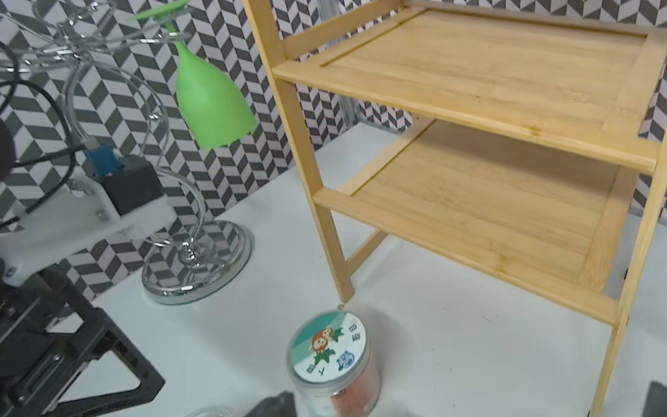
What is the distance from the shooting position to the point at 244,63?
32.50 inches

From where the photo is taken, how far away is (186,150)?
826 millimetres

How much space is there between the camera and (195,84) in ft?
1.932

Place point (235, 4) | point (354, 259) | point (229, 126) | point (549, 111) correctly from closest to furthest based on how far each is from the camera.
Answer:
1. point (549, 111)
2. point (354, 259)
3. point (229, 126)
4. point (235, 4)

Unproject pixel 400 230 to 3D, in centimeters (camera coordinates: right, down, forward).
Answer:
(6.8, 2.0, 39.6)

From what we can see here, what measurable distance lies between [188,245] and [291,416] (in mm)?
626

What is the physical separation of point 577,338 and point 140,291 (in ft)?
1.944

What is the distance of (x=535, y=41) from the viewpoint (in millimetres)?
345

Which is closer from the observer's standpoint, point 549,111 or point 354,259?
point 549,111

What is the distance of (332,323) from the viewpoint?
0.453m

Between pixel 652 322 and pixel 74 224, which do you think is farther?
pixel 652 322

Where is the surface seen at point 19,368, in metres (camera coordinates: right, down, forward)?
(-0.155, 0.075, 0.272)

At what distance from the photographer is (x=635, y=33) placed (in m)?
0.316

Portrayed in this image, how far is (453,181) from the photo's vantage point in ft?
1.445

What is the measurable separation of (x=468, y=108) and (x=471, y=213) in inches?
5.97

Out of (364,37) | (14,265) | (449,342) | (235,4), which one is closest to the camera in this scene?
(14,265)

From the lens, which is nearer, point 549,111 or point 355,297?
point 549,111

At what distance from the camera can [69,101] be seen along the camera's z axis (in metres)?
0.666

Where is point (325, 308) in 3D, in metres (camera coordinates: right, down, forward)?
(-0.002, 0.123, 0.573)

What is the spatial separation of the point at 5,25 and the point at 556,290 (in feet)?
2.369

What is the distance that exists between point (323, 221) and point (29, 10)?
474mm

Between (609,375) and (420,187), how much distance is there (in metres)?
0.248

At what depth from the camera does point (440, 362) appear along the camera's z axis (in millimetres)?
475
